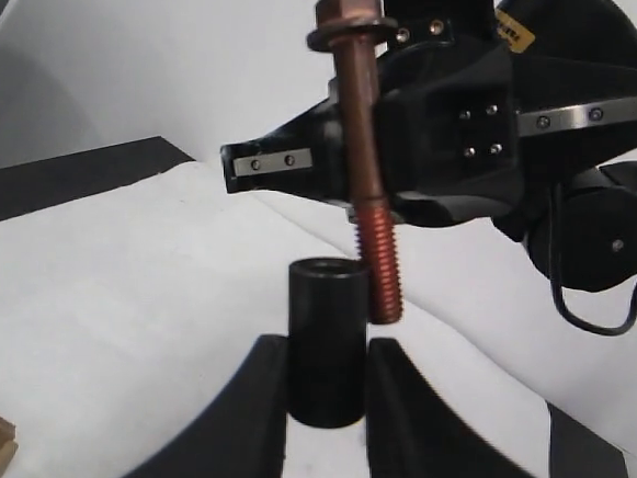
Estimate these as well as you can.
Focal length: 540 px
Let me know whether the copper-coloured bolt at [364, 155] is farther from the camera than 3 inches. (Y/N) Y.
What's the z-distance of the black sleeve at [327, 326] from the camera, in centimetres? 10.9 centimetres, roughly.
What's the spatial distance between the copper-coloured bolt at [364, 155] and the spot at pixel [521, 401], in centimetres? That's roughly 66.0 centimetres.
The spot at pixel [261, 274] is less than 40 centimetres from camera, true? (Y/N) N.
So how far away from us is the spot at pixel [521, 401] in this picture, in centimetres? Somewhere near 69.0 centimetres.
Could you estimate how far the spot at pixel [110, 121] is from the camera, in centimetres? Estimated at 81.8 centimetres.
